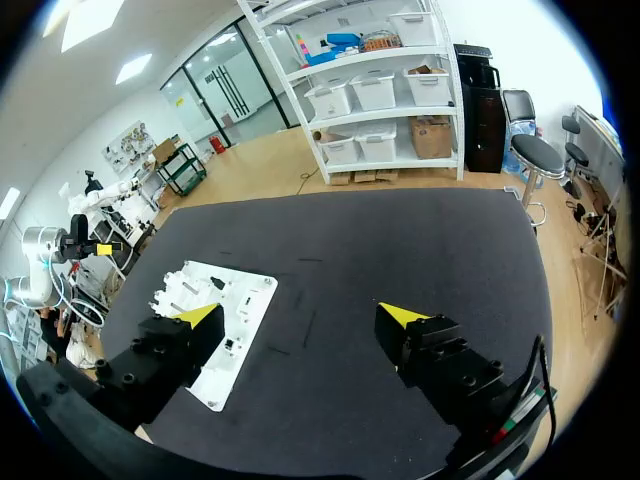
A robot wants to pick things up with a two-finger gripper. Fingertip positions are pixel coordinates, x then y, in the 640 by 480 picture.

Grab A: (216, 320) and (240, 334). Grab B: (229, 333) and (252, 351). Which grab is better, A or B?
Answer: B

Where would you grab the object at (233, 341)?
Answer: [[229, 361], [246, 333]]

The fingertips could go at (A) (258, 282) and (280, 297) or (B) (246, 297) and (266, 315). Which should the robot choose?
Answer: B

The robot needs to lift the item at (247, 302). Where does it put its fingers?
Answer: [[240, 296], [272, 318]]

